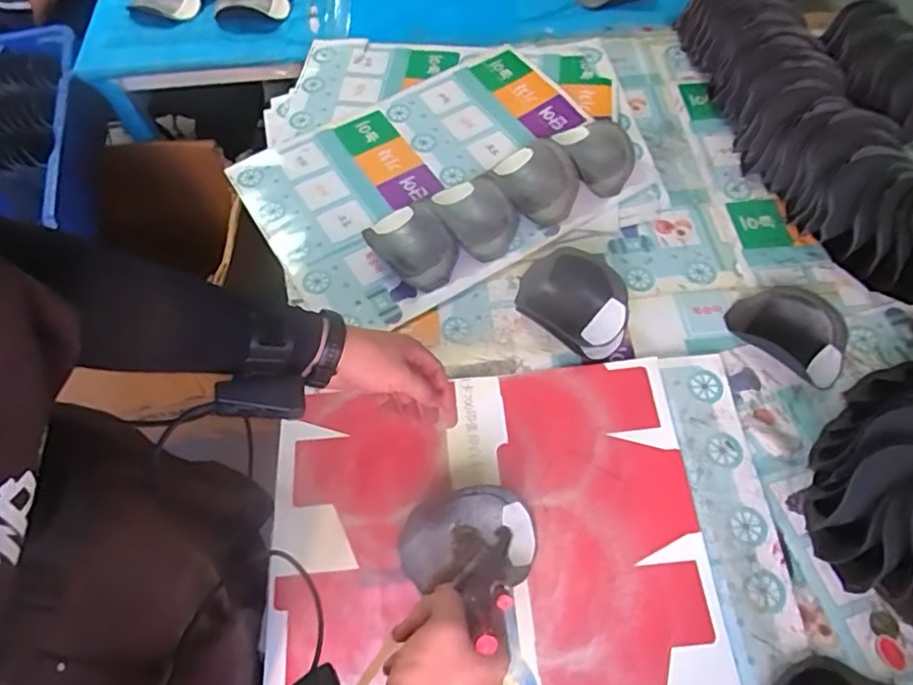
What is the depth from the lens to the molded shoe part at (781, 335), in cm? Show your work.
Edge pixels: (732, 304), (840, 373)
True size parallel to the image plane ≈ 15.7 cm
Size in the image = √((840 − 732)² + (373 − 304)²) = 128 px
Focal length ≈ 600 px
Distance = focal length × true size / size in the image = 600 × 15.7 / 128 = 73.6 cm
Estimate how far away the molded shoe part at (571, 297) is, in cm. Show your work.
Edge pixels: (527, 269), (624, 341)
True size parallel to the image plane ≈ 15.2 cm
Size in the image = √((624 − 527)² + (341 − 269)²) = 121 px
Distance = focal length × true size / size in the image = 600 × 15.2 / 121 = 75.4 cm
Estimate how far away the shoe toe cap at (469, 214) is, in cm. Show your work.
Edge pixels: (454, 185), (503, 255)
True size parallel to the image plane ≈ 12.5 cm
Size in the image = √((503 − 454)² + (255 − 185)²) = 85 px
Distance = focal length × true size / size in the image = 600 × 12.5 / 85 = 88.2 cm
